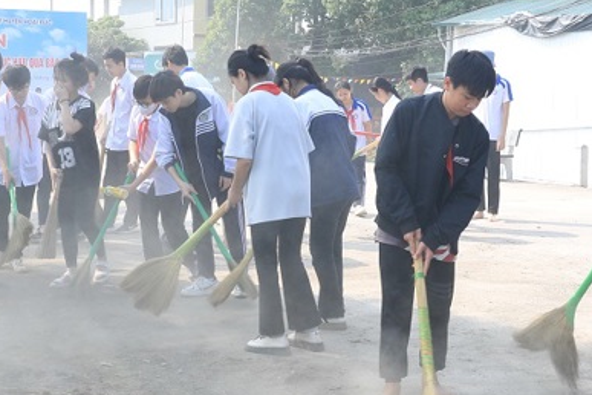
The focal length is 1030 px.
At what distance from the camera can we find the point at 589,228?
12352 millimetres

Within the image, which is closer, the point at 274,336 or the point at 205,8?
the point at 274,336

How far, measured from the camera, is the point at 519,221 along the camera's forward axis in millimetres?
13097

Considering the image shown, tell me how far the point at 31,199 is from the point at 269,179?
3421mm

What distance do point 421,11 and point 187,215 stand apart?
927 inches

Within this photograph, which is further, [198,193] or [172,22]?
[172,22]

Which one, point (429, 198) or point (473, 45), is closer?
point (429, 198)

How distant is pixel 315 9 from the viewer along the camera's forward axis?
3784cm

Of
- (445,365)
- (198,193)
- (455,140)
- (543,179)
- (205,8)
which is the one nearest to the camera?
(455,140)

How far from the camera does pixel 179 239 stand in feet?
27.8

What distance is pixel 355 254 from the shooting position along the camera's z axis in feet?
33.6

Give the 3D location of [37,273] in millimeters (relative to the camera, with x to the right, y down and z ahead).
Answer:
(-2244, 657, 9056)

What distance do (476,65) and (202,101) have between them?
3.53m

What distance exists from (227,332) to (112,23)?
161ft

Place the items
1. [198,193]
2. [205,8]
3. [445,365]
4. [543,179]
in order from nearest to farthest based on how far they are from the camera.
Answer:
1. [445,365]
2. [198,193]
3. [543,179]
4. [205,8]

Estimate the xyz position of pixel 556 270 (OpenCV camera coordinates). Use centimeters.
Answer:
(234, 65, 920)

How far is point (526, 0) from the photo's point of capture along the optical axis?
25.0 m

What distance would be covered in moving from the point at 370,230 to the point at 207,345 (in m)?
5.86

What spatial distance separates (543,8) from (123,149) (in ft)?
51.0

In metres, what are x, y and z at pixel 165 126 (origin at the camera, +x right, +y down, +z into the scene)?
(-1.03, -0.57, 8.22)

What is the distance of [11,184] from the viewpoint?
8690 mm

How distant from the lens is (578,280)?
8668 mm

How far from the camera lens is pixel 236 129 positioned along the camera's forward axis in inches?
246
